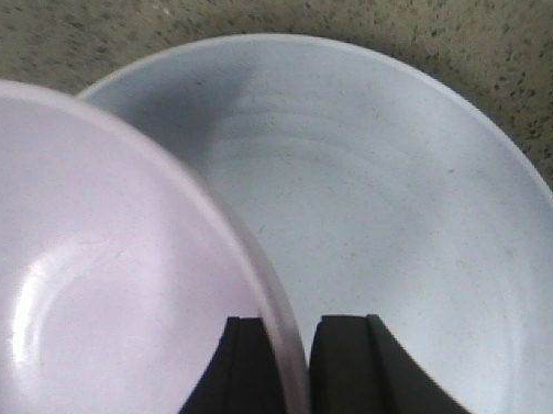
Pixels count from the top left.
Query: Roughly how far is point x=398, y=22 from point x=382, y=93 in the actual scene?
Result: 1.8 inches
Query: How much extra distance from the camera does point x=357, y=144 have compared with point x=73, y=400?
Result: 1.3 inches
Query: Is point x=334, y=385 in front of point x=382, y=93, as seen from the camera?
Result: yes
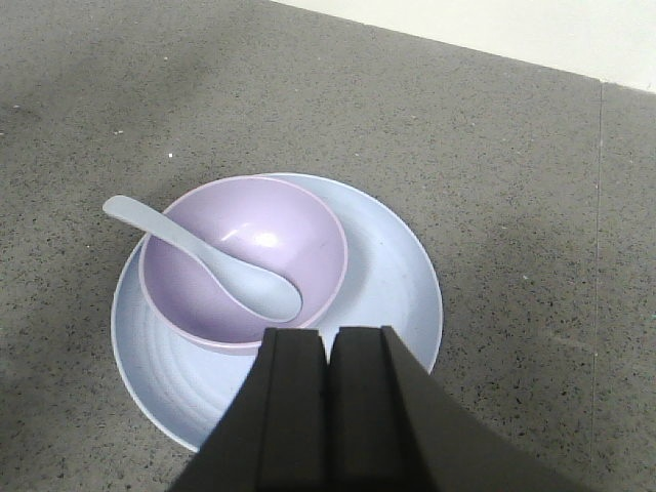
Query: Roughly how far is point x=518, y=248 from point x=498, y=19 in the actual scene?
Result: 11.1 inches
Query: How much extra distance from the camera does point x=498, y=19 have compared with point x=518, y=248?
Result: 5.4 inches
Query: Is point x=30, y=21 in front of point x=137, y=187, as seen from the camera?
Result: no
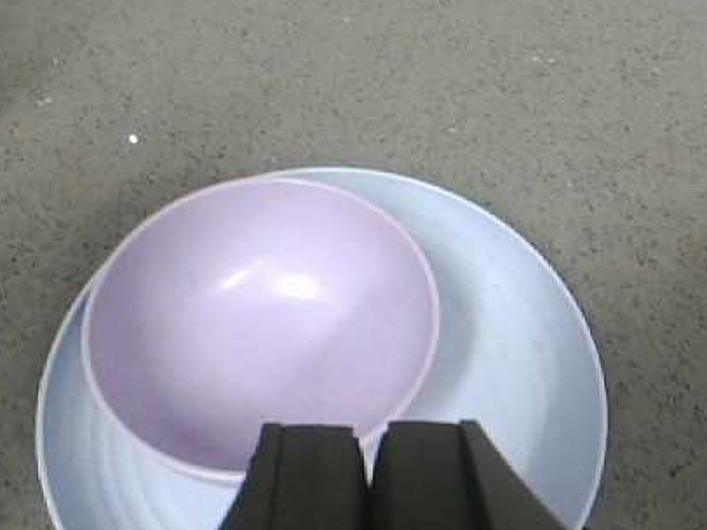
Query: Roughly how far is point x=504, y=2 from point x=30, y=46 in the actual scene?
Result: 11.1 inches
Query: How much extra distance from the camera does point x=30, y=46 have compared with point x=188, y=358?
Result: 5.3 inches
Query: Is point x=427, y=436 in front of point x=274, y=110, as seen from the camera?
Result: yes
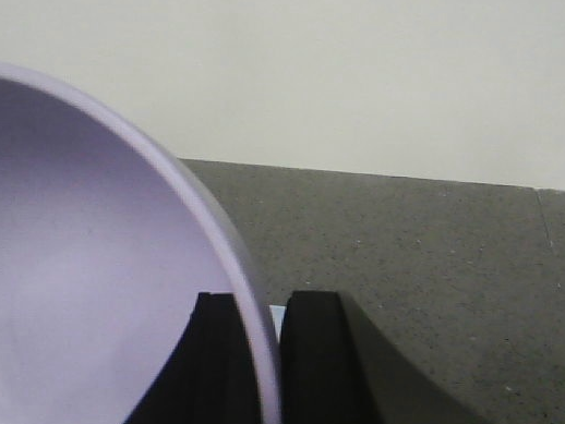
Query: Roughly how far is point x=419, y=338 from point x=36, y=253 in the actual scene?
Result: 13.9 inches
Query: How much extra distance from the camera does point x=404, y=237 have compared with point x=36, y=253?
Result: 15.9 inches
Query: Is point x=417, y=180 in front of point x=393, y=240, as seen from the camera?
Result: no
